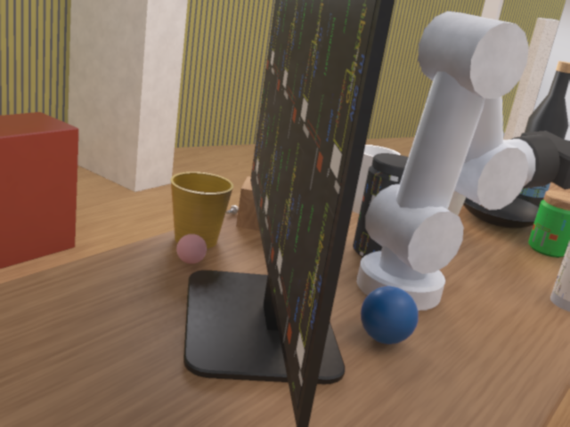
Depth of the monitor at pixel column 296, row 204 from the viewer? Roughly is fine. Answer in a sentence.
Answer:
The estimated depth of the monitor at pixel column 296, row 204 from the camera is 549 mm.
does the cup at pixel column 199, row 205 sit closer to the lens than the point at column 374, row 333 does
Answer:
no
which one is more distant the point at column 502, row 221 or the ball at pixel column 191, row 248
Answer in a sentence.
Answer:
Of the two, the point at column 502, row 221 and the ball at pixel column 191, row 248, the farther is the point at column 502, row 221.
Of the point at column 491, row 204 and the point at column 325, row 119, which lies nearer to the camera? Answer in a sentence.
Answer:
In the comparison between the point at column 491, row 204 and the point at column 325, row 119, the closer to the camera is the point at column 325, row 119.
